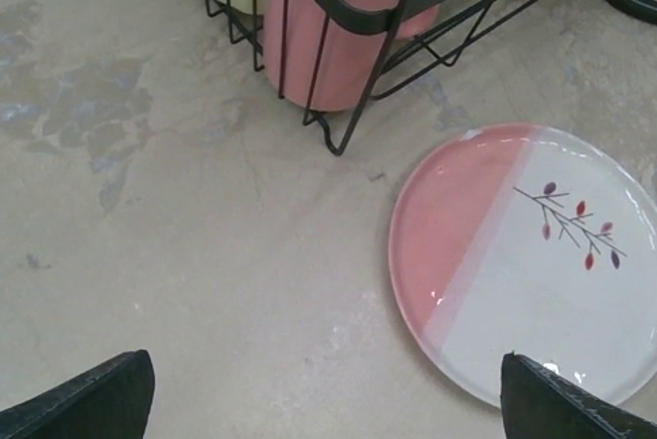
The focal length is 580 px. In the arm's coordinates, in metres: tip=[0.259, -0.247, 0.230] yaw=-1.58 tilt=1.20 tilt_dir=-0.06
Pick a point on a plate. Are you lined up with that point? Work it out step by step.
Plate: at (533, 260)
Where the gripper would land if it went straight down: (292, 433)
Offset right in the picture ≈ 0.161 m
Offset up in the picture ≈ 0.117 m
Picture right, in the arm's axes = (cos(yaw), sin(yaw)) = (cos(-1.58), sin(-1.58)) = (-0.009, -1.000)
Picture up, in the arm's axes = (-sin(yaw), cos(yaw)) = (1.000, -0.009)
Move = offset right × picture right + offset up × picture up = 0.161 × (-0.009, -1.000) + 0.117 × (1.000, -0.009) = (0.116, -0.162) m
Goal = tip + move = (0.259, -0.247) + (0.116, -0.162) = (0.375, -0.409) m
Distance to move = √(0.116² + (-0.162)²) = 0.199 m
Lined up (within 0.02 m)? 0.199 ≥ 0.02, so no
